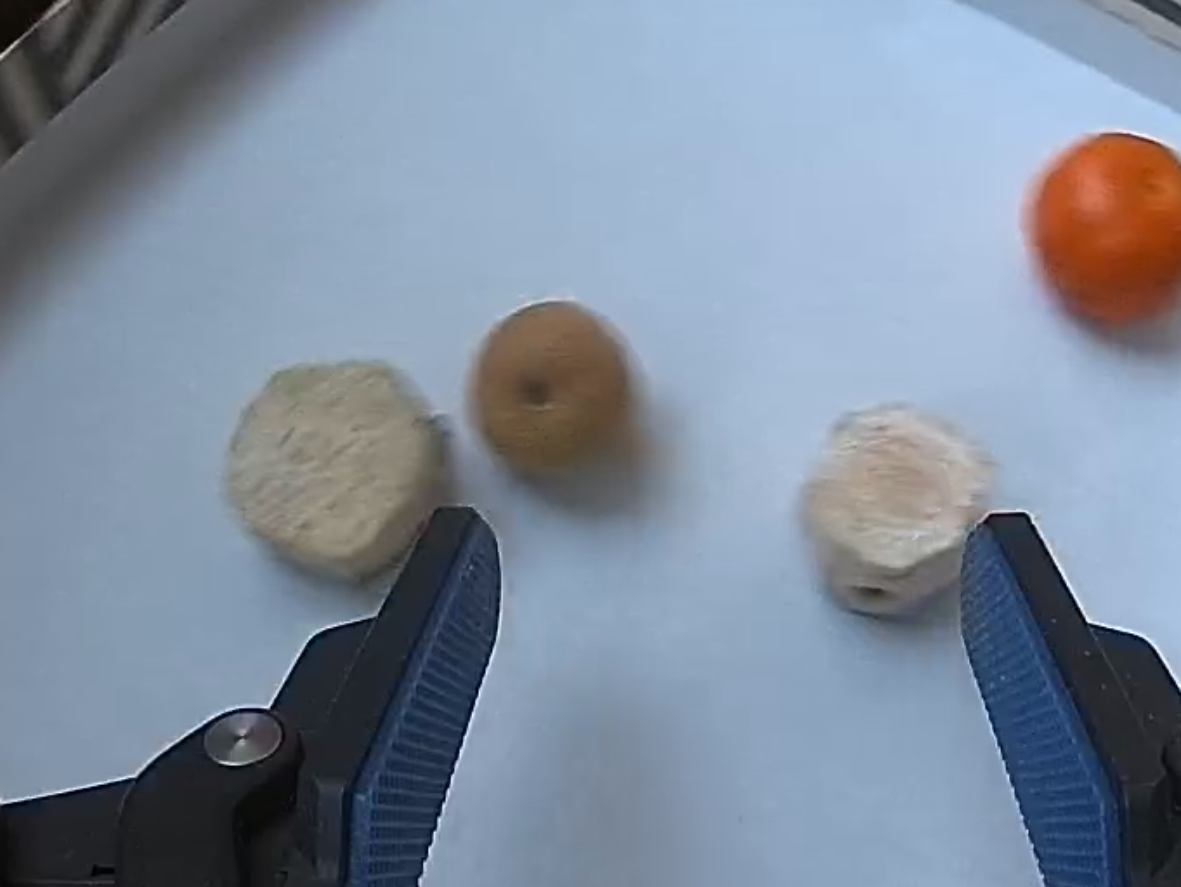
Between the orange at 1119,219 and the tan round fruit at 550,391, which one is actually smaller? the tan round fruit
Compared with the tan round fruit at 550,391, is the orange at 1119,219 on the right or the left in the picture? right
Relative to where the tan round fruit at 550,391 is in the frame, is the orange at 1119,219 up or down? up
